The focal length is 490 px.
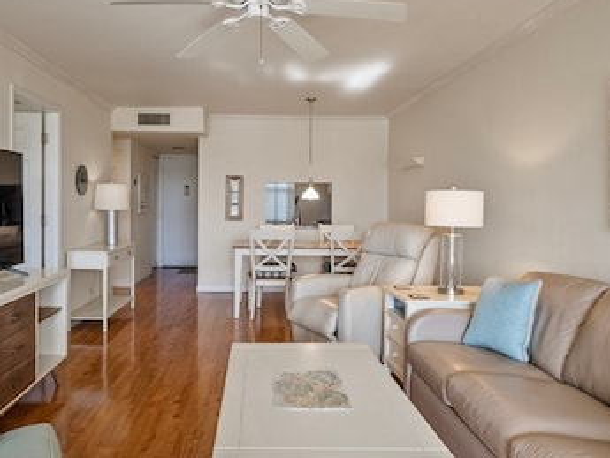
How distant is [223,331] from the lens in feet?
15.2

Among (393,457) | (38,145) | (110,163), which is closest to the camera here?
(393,457)

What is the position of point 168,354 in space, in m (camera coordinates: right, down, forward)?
(-1.12, 1.01, 3.87)

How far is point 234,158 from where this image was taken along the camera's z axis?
21.4 ft

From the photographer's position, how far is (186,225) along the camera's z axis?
30.0 ft

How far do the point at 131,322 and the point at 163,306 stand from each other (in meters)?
0.80

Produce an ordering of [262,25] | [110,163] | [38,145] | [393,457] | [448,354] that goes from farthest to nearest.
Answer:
[110,163]
[38,145]
[262,25]
[448,354]
[393,457]

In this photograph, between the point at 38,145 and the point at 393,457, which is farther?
the point at 38,145

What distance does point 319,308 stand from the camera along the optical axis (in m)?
3.85

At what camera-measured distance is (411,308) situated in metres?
3.06

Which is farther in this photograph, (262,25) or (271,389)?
(262,25)

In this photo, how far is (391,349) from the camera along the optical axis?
3416 millimetres

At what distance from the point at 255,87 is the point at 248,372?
11.2ft

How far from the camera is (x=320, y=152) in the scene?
665 cm

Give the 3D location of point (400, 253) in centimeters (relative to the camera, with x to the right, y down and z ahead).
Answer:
(75, 20, 410)

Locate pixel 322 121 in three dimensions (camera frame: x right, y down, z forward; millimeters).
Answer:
(202, -1471, 6597)

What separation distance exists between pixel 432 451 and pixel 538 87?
252 cm

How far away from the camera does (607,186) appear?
2.63 m

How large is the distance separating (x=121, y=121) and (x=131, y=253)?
1710 millimetres

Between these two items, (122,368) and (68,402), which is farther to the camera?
(122,368)

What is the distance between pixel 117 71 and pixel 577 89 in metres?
3.48

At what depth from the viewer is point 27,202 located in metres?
4.01

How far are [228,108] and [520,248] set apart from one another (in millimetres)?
3831
